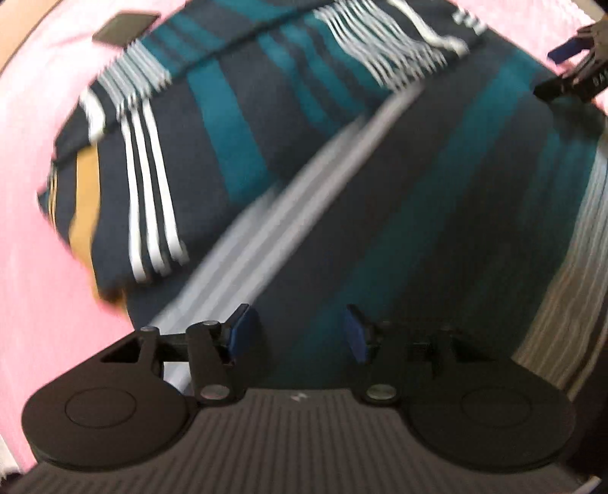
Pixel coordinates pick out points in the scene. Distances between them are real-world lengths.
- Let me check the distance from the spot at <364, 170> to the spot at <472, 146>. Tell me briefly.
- Somewhere around 88 millimetres.
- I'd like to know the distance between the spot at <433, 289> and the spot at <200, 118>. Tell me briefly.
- Looks like 211 millimetres.
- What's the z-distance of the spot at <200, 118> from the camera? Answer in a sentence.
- It's 197 millimetres away.
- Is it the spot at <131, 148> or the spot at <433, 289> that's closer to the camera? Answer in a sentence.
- The spot at <433, 289> is nearer the lens.
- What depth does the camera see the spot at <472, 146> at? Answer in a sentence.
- It's 174 millimetres away.
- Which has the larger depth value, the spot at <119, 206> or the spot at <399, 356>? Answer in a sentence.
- I'd go with the spot at <119, 206>.
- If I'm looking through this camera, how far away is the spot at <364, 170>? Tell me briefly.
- Roughly 182 millimetres from the viewpoint.
